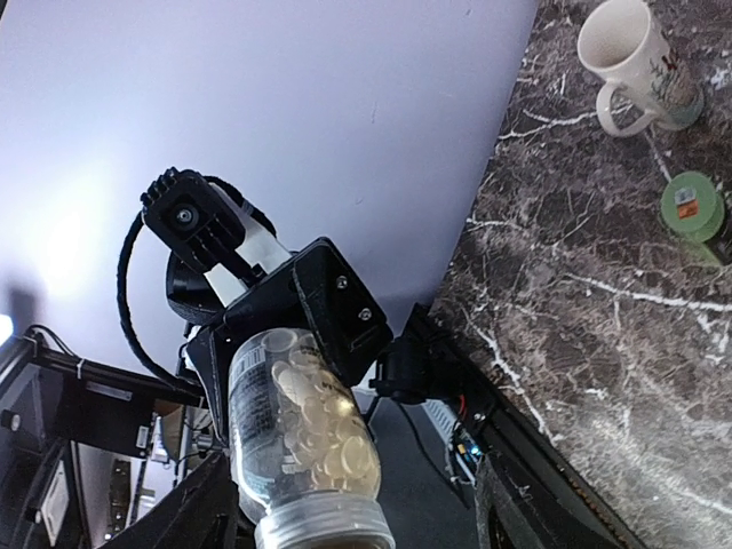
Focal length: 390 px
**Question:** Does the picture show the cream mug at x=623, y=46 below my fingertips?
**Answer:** No.

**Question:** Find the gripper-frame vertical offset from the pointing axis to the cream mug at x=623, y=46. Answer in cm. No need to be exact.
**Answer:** It's 17 cm up.

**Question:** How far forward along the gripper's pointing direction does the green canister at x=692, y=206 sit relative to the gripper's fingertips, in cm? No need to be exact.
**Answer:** 15 cm or so.

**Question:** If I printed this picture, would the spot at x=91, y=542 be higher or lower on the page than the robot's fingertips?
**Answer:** In the picture, the spot at x=91, y=542 appears lower than the robot's fingertips.

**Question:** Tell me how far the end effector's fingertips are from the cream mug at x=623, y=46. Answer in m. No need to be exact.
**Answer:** It measures 0.44 m.

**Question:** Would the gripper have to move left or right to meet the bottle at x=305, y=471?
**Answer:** Going by the photo, left.

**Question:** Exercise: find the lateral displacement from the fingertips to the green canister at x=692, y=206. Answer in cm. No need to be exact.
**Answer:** That's 25 cm to the right.

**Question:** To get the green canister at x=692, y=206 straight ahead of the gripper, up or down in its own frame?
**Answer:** The gripper should go up.

